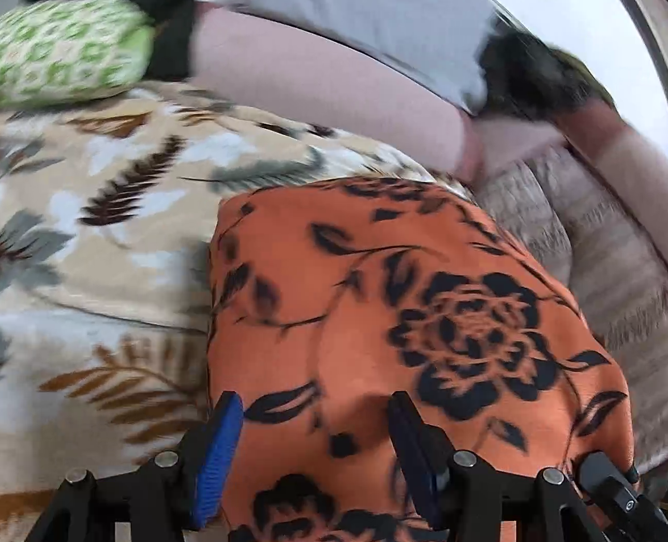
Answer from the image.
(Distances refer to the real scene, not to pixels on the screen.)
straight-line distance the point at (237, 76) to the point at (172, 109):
14.3 cm
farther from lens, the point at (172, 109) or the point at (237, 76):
the point at (237, 76)
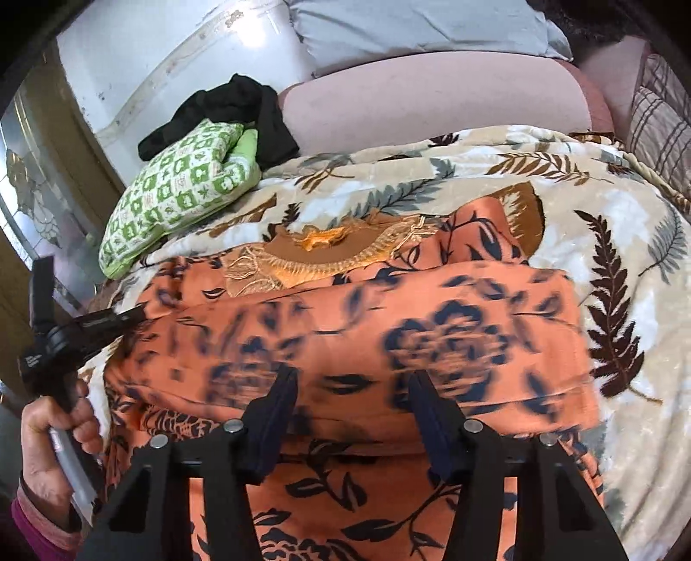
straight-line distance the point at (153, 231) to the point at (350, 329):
57.0 cm
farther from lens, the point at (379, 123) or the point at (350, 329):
the point at (379, 123)
